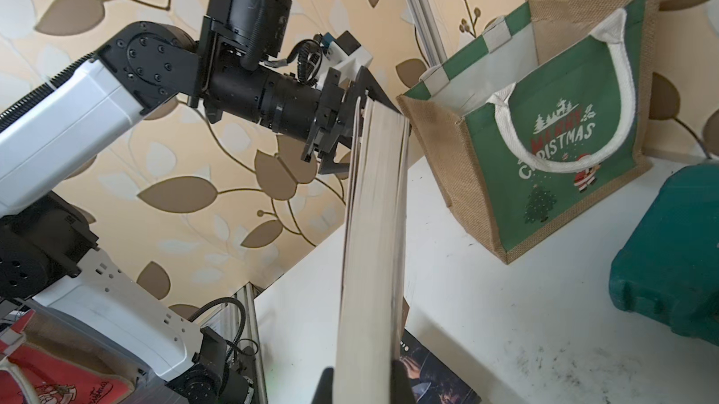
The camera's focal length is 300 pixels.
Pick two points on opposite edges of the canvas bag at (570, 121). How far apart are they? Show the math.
Physical size: about 30.0 cm
Edge pixels: (500, 18), (616, 189)
Size in the image = sqrt((616 - 500)^2 + (189 - 18)^2) = 207 px
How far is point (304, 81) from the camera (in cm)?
35.6
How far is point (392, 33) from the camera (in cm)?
73.6
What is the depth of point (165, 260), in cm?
72.2
